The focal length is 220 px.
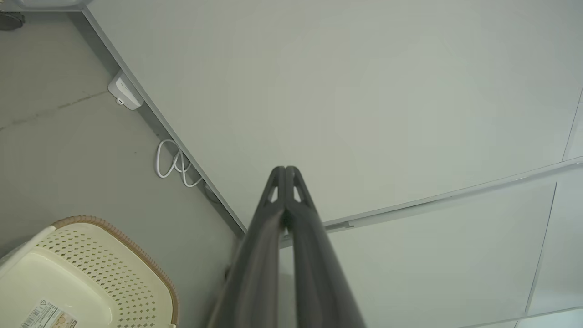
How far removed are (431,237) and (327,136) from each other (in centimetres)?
66.0

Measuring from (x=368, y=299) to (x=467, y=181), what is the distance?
33.95 inches

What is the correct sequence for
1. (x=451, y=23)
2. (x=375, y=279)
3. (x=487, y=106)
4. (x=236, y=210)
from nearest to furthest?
(x=451, y=23) → (x=487, y=106) → (x=236, y=210) → (x=375, y=279)

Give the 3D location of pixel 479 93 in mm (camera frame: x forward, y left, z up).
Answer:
(612, -533, 180)

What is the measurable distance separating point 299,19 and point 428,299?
149.6 cm

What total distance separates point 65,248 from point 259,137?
50.9cm

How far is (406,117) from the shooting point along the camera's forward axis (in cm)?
66.2

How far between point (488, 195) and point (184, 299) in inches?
42.29

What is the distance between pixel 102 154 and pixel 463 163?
1.080m

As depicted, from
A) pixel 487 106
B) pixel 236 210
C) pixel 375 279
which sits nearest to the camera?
pixel 487 106

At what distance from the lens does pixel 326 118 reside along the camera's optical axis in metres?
0.672

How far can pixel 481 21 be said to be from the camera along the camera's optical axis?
0.522 m

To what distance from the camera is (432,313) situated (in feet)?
4.182

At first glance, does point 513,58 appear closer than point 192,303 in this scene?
Yes

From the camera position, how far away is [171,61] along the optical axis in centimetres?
59.7

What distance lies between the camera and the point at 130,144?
632 mm

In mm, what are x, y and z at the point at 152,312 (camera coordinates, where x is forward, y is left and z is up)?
(434, 283, -318)

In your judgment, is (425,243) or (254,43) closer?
(254,43)

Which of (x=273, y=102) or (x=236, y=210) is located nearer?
(x=273, y=102)

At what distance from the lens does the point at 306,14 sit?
533 millimetres

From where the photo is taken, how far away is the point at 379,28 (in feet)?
1.784

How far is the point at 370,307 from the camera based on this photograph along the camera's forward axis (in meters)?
1.263

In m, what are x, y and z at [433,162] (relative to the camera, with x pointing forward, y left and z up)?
(0.740, -0.479, -0.021)
